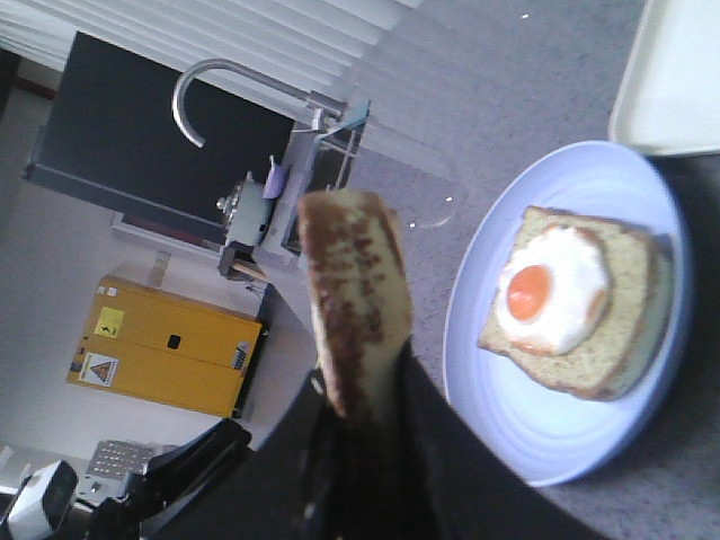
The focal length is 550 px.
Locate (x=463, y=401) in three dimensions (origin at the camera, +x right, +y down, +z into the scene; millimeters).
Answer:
(78, 99, 421)

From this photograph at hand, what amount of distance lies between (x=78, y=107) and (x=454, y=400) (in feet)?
6.520

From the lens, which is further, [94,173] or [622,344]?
[94,173]

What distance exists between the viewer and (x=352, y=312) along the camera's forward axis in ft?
0.334

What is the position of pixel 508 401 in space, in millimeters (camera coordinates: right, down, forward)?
(106, 94, 399)

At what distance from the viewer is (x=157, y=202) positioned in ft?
6.683

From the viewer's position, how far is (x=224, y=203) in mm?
1986

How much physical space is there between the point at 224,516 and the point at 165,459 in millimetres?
402

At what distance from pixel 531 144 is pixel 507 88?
104mm

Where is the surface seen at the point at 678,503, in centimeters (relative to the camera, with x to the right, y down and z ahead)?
(14.8, 10.8, 26.3)

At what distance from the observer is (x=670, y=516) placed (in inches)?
10.42

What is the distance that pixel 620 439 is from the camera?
272mm

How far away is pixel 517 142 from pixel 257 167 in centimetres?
168.0

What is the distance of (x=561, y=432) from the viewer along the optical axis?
0.343m

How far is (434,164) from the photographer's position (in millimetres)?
679

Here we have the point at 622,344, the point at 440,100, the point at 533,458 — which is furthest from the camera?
the point at 440,100

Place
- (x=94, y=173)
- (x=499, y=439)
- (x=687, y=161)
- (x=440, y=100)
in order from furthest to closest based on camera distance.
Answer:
(x=94, y=173), (x=440, y=100), (x=499, y=439), (x=687, y=161)

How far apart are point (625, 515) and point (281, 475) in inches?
10.82

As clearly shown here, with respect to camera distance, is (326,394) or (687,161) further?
(687,161)

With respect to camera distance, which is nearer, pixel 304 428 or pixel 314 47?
pixel 304 428

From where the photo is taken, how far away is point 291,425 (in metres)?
0.089

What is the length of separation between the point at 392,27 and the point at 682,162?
90.3 centimetres

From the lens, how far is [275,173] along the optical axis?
6.137 feet
